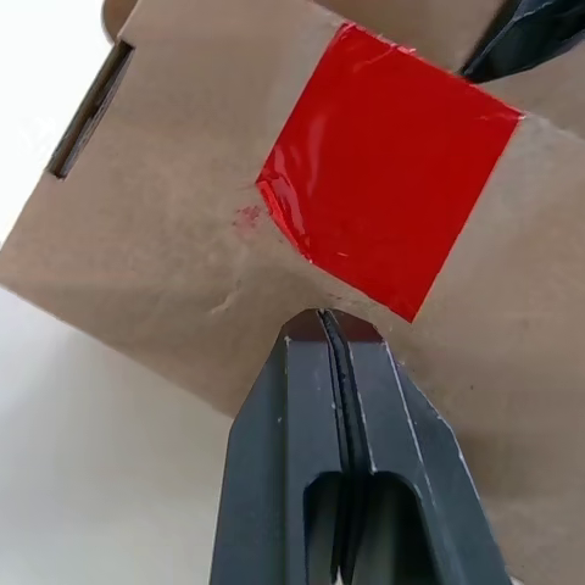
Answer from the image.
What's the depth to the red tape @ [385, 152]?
0.100 metres.
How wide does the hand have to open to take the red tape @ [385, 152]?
0.043 metres.
